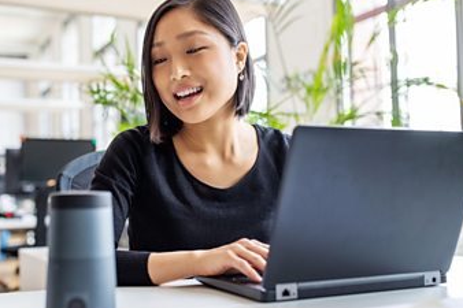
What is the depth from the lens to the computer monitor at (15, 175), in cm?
481.6
